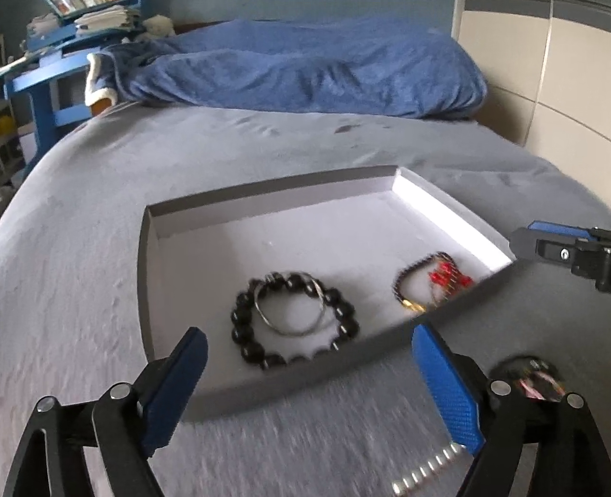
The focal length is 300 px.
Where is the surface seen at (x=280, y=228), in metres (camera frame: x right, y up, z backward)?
(-0.023, 0.019, -0.282)

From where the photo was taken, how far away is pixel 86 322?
17.4 centimetres

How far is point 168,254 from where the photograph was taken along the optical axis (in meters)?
0.242

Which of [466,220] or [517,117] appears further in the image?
[517,117]

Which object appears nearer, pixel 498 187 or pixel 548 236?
pixel 548 236

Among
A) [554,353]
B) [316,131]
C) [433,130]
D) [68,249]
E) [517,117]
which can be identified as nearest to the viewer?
[554,353]

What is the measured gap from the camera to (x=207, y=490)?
0.104 m

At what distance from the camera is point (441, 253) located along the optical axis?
10.02 inches

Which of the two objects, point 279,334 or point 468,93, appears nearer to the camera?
point 279,334

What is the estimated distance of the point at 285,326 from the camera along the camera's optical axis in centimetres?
19.1

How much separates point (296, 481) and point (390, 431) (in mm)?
58

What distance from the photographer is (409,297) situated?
0.218 meters

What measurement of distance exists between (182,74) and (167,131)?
343 mm

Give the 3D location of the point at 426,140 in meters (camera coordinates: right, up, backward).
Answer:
(0.282, 0.253, -0.619)

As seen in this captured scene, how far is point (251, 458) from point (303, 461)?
0.027 metres

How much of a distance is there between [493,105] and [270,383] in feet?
6.105

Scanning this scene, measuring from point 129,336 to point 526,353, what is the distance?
29.4cm

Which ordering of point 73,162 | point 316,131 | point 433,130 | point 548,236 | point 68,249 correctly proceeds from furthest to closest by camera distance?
1. point 433,130
2. point 316,131
3. point 73,162
4. point 68,249
5. point 548,236

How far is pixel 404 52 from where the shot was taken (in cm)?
83.1

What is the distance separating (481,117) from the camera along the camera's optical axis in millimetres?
1443

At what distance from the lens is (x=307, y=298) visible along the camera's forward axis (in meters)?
0.213

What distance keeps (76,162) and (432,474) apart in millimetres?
614

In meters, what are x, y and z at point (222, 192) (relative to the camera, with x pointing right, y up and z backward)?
(-0.078, 0.053, -0.269)
